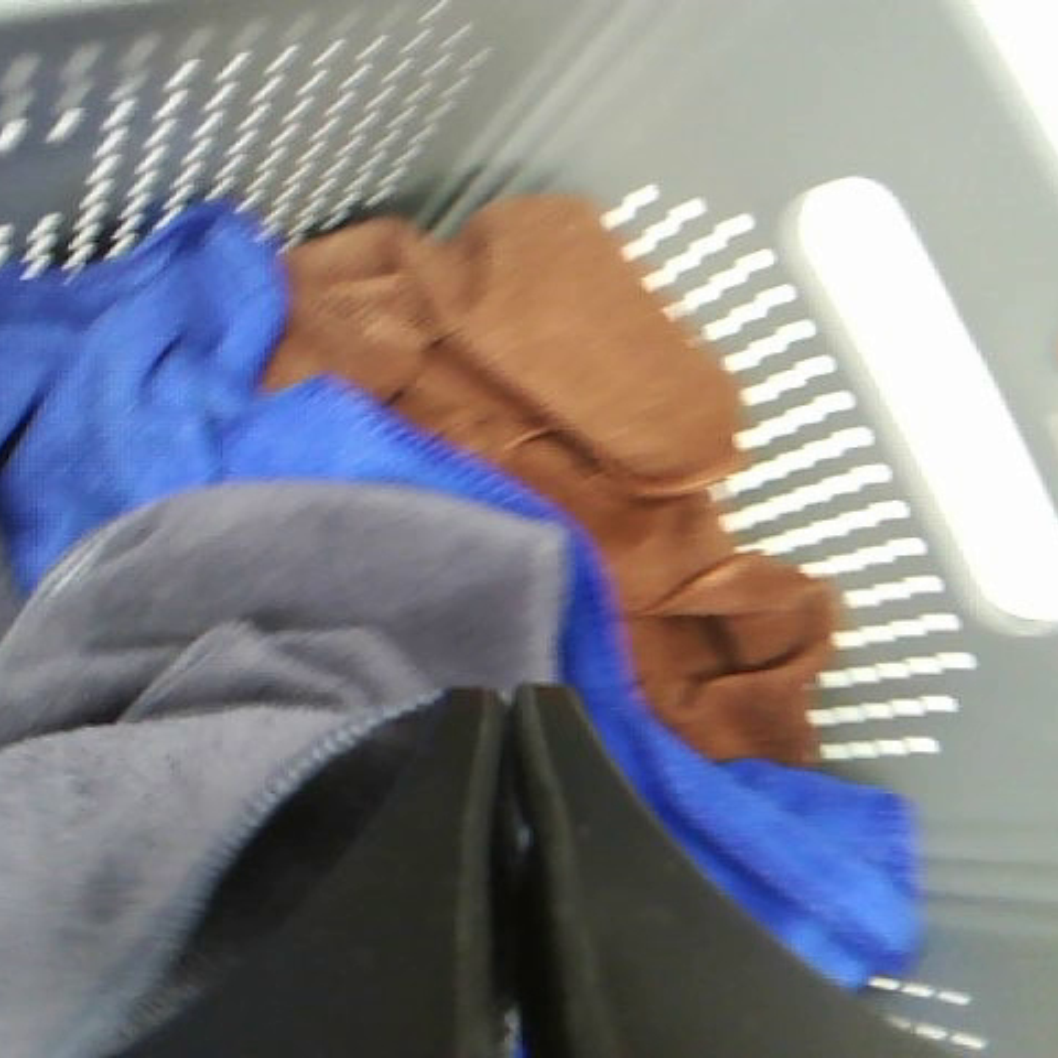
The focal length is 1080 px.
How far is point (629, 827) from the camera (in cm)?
8.7
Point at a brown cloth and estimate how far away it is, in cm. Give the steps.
Location: (512, 336)
Edge pixels: (348, 227), (830, 636)
Size in the image = √((830 − 348)² + (636 − 227)²) = 632 px
Real size ≈ 17.1 cm
Depth = focal length × real size / size in the image = 1080 × 17.1 / 632 = 29.2 cm
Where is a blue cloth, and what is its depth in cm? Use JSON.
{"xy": [91, 395], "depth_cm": 24.3}
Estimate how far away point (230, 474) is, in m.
0.25
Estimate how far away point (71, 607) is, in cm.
22.4
